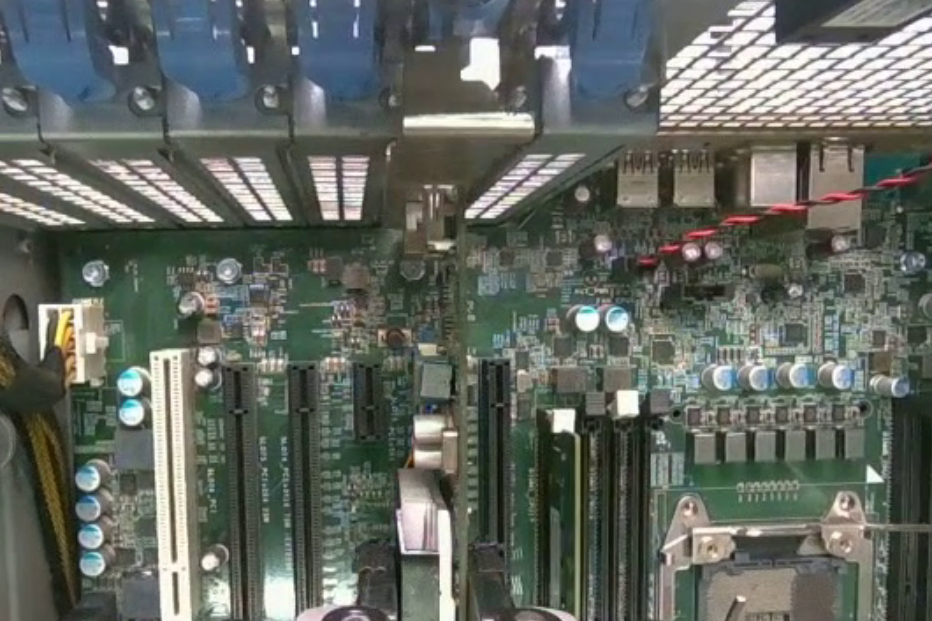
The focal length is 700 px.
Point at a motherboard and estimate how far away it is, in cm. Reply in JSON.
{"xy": [646, 409], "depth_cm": 21.3}
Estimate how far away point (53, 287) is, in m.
0.218
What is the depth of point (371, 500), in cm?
22.7
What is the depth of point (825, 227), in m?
0.202
